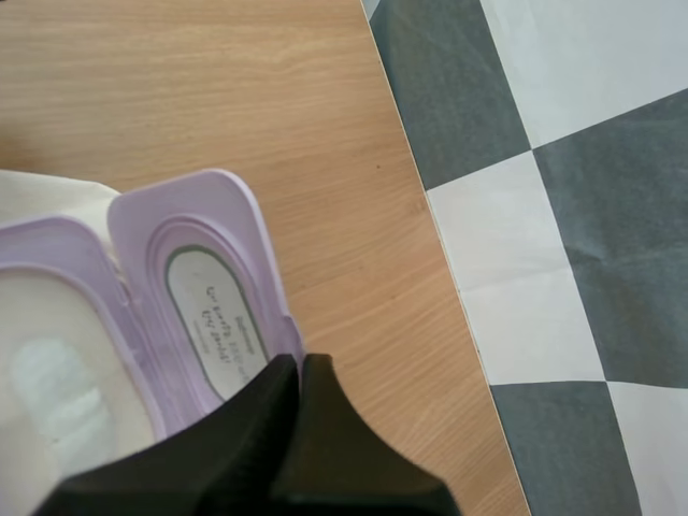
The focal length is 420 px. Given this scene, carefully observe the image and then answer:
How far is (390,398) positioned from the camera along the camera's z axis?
0.243m

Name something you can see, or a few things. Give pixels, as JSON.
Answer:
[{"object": "lid", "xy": [210, 306]}]

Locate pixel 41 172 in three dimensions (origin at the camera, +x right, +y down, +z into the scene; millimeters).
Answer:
(-125, -37, 170)

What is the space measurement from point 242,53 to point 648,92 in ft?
0.697

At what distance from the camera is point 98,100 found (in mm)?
184

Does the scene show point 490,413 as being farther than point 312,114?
Yes

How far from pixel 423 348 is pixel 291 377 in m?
0.168

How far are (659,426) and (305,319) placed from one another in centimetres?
21.9

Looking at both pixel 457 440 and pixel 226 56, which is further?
pixel 457 440

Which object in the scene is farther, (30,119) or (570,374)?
(570,374)

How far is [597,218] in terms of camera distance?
0.245 metres

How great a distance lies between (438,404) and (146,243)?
19.7 cm

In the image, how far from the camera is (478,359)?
283mm

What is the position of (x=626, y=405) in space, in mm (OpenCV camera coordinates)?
(175, 90, 257)

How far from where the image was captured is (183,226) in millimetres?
134

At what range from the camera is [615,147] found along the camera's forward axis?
0.229 m

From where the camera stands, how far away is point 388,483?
0.164 ft

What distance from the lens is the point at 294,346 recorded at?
0.413 ft
